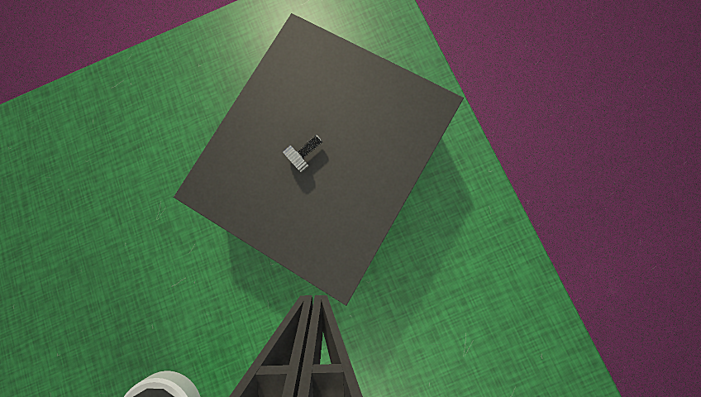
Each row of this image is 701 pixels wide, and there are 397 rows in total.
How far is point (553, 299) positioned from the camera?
1.040 feet

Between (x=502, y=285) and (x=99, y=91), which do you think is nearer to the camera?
(x=502, y=285)

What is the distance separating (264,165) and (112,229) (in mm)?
254

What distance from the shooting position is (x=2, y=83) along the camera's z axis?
124.7cm

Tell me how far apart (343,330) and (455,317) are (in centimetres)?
12.8

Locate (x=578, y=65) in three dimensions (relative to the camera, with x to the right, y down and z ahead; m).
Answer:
(0.857, -0.499, 1.080)

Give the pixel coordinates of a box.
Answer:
(343, 174)

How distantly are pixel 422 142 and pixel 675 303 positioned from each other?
1291mm

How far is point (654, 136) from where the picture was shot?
102.6 cm

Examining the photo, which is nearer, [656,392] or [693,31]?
[656,392]

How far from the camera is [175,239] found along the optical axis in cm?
35.6

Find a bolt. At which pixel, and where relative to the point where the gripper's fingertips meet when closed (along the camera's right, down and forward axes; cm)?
(299, 155), offset (-3.3, -7.0, 16.2)

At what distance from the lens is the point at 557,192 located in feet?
3.360

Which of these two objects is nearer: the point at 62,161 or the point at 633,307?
the point at 62,161

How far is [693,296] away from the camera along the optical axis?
0.949m

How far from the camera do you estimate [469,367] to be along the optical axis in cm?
31.4

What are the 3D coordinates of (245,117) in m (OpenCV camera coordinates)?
(-0.099, -0.076, 0.271)

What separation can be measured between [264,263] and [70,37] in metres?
1.640

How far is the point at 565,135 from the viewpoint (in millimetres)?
1049
